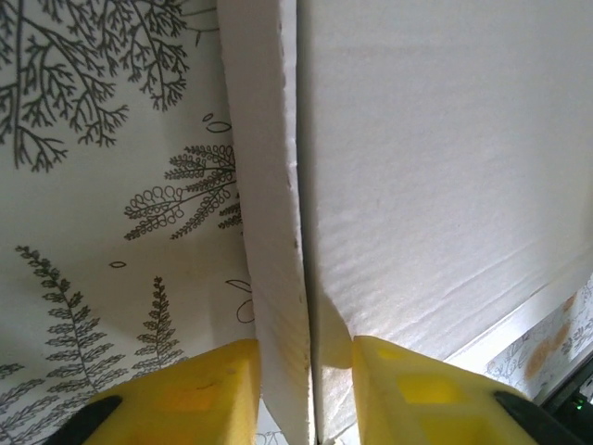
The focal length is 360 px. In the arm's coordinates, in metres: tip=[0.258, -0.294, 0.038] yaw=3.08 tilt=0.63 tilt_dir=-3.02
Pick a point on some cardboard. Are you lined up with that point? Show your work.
Cardboard: at (446, 111)
Spot straight below the gripper: (303, 352)
Error right in the image ≈ 0.066 m
Error up in the image ≈ 0.057 m
Image right, in the arm's axes = (cos(yaw), sin(yaw)) = (cos(3.08), sin(3.08)) = (-0.998, 0.062)
Image up, in the arm's axes = (-sin(yaw), cos(yaw)) = (-0.062, -0.998)
Move = error right · image right + error up · image up = 0.066 · (-0.998, 0.062) + 0.057 · (-0.062, -0.998) = (-0.069, -0.053) m
Goal = tip + move = (0.258, -0.294) + (-0.069, -0.053) = (0.189, -0.347) m
Distance to move = √((-0.069)² + (-0.053)²) = 0.087 m
Lined up (within 0.02 m)? 0.087 ≥ 0.02, so no
